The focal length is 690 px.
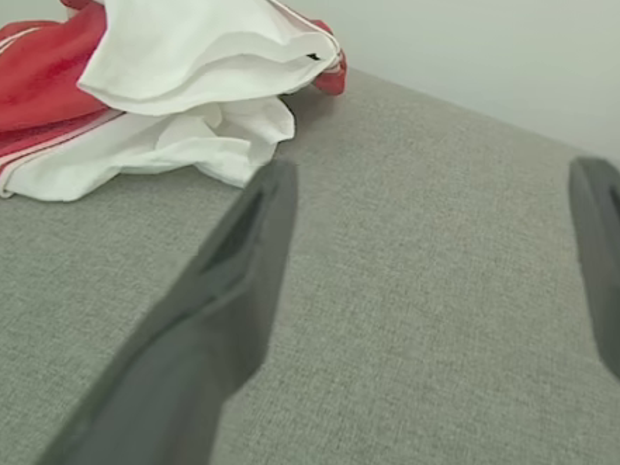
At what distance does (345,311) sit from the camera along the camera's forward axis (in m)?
0.30

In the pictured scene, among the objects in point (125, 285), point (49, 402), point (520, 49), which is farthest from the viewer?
point (520, 49)

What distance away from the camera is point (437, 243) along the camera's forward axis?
1.140ft

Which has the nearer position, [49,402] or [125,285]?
[49,402]

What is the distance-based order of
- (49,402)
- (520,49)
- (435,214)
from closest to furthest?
1. (49,402)
2. (435,214)
3. (520,49)

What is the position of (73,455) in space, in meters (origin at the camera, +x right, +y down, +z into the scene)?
(-0.020, 0.019, 0.067)

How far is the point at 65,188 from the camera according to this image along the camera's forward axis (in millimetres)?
340

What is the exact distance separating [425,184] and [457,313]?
0.10 metres

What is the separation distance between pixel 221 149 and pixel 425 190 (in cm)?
11.4

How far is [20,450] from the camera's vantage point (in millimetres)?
252

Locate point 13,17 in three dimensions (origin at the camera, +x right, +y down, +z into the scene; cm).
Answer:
(-34.8, -25.5, 84.0)

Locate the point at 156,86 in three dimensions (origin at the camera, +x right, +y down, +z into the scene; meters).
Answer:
(-0.073, -0.071, 0.339)

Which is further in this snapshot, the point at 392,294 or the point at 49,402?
the point at 392,294

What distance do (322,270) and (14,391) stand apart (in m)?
0.13

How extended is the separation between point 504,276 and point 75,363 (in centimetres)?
18.9

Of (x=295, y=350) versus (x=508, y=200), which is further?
(x=508, y=200)

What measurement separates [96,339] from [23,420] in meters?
0.04

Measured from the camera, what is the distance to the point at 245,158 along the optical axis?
0.36 meters

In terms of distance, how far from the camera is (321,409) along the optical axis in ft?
0.89

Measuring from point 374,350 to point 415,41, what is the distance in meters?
0.47

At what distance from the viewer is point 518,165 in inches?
16.82

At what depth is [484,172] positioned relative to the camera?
0.41 metres

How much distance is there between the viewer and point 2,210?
33.3cm
